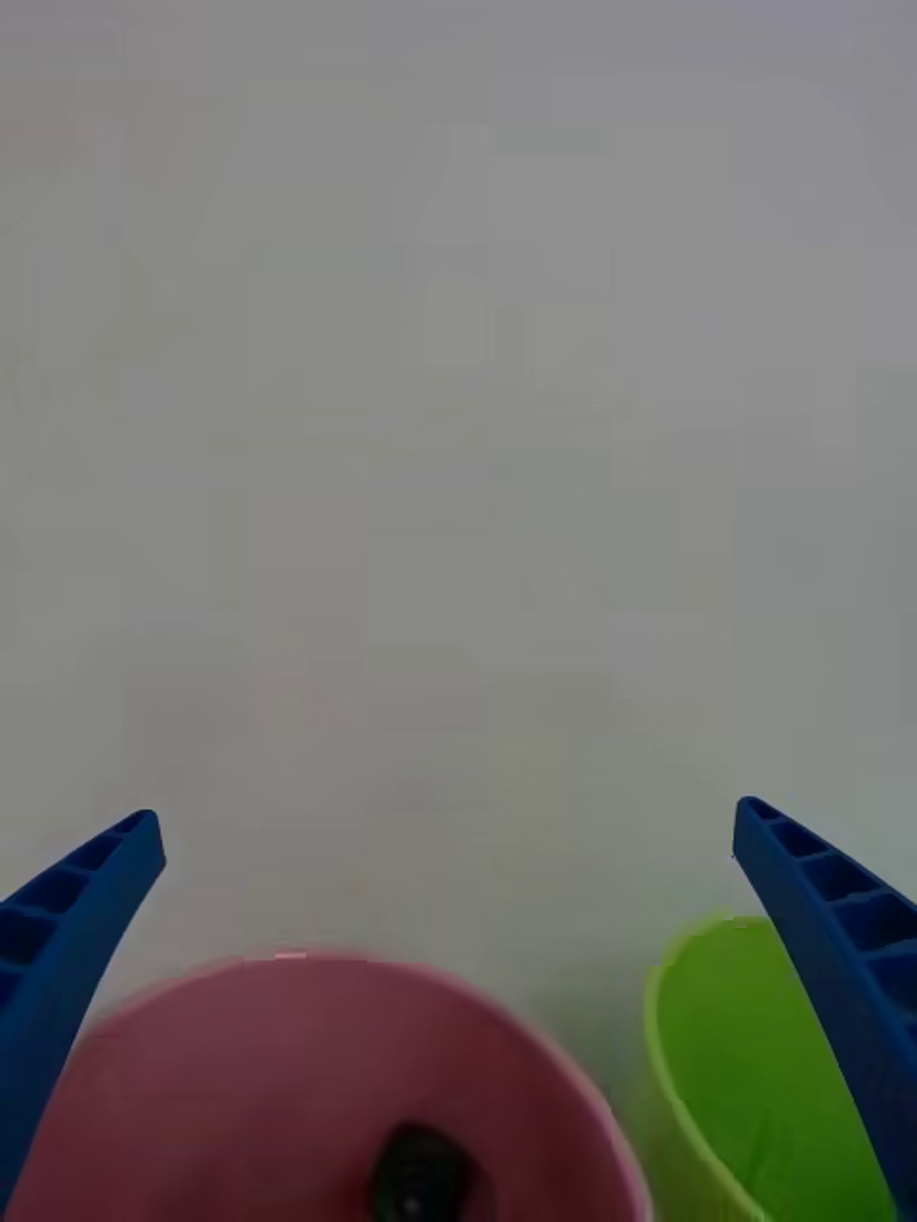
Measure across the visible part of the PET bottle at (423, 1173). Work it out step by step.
Real size: about 3.3 cm
Opposite edges: (373, 1173), (472, 1173)
Apparent size = 472 - 373 = 99 px
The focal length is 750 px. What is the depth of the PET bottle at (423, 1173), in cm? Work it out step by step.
Distance = focal length * real size / apparent size = 750 * 3.3 / 99 = 25.0 cm
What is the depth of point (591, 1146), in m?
0.208
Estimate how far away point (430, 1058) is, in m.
0.252
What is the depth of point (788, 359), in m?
0.304
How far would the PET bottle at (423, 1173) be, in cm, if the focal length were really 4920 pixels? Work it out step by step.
Distance = focal length * real size / apparent size = 4920 * 3.3 / 99 = 164.0 cm
